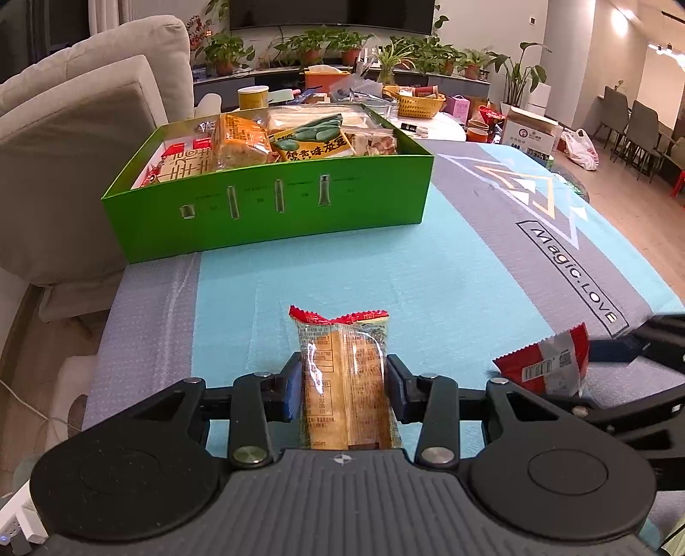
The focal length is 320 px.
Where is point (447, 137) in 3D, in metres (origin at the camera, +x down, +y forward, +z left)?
(-0.417, 0.784, -0.289)

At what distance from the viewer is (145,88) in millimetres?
284

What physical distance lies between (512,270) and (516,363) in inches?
4.34

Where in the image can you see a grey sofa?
(86, 106)

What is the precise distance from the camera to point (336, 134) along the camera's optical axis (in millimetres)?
245

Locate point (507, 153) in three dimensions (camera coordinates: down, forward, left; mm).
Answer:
(-229, 462, -281)

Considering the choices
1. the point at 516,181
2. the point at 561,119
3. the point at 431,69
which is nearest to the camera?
the point at 516,181

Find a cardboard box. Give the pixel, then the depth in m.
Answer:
(531,132), 0.636 m

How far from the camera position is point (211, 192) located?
21.8 centimetres

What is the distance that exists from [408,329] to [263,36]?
2.40 metres

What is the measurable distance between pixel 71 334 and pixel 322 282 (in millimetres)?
979

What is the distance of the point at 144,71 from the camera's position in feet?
0.90

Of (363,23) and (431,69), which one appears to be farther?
(431,69)

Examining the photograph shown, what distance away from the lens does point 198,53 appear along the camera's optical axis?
62.06 inches

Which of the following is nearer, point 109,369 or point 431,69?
point 109,369

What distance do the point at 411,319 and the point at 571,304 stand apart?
14.7 centimetres

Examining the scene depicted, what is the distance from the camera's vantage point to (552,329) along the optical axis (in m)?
0.20

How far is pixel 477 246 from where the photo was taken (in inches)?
10.56

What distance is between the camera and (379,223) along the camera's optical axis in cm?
27.7
